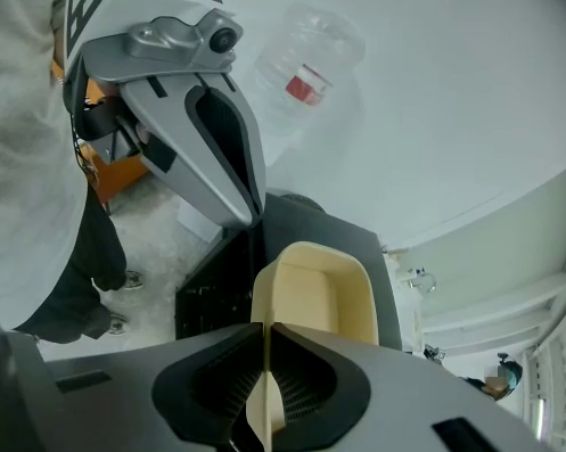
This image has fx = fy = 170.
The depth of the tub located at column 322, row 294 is 16.7 centimeters.
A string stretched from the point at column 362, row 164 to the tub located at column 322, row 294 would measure 81.8 centimeters.
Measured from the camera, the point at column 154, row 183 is 109.9 centimeters away.
